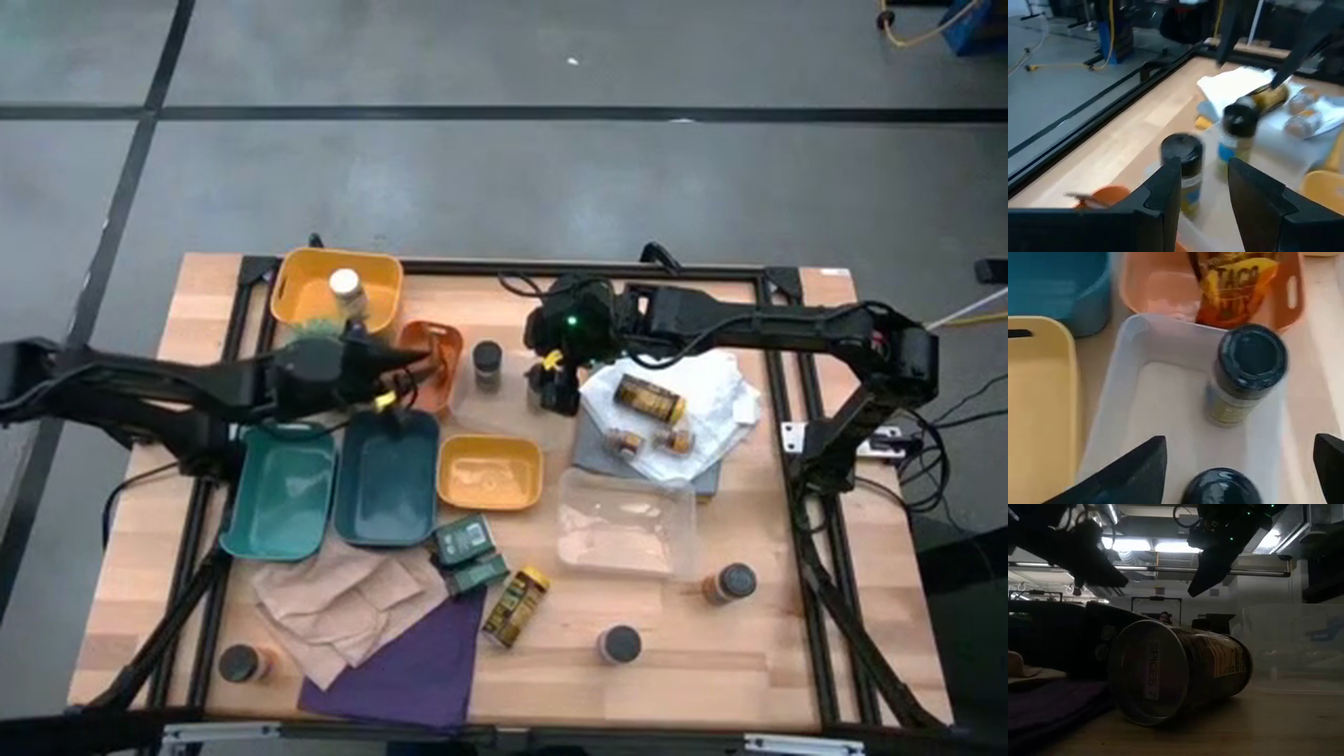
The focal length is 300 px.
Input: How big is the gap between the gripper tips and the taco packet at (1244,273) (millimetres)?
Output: approximately 165 millimeters
